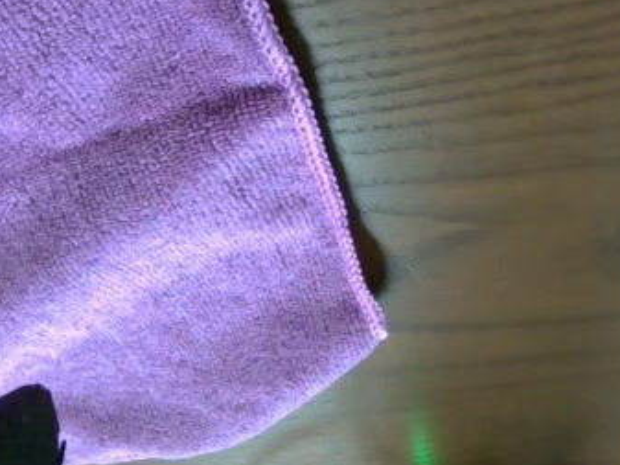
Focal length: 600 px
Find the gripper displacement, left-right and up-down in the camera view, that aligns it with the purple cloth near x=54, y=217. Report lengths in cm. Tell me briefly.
Approximately 8.2 cm to the left and 0.1 cm up.
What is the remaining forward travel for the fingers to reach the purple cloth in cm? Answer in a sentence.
That'd be 8.2 cm.
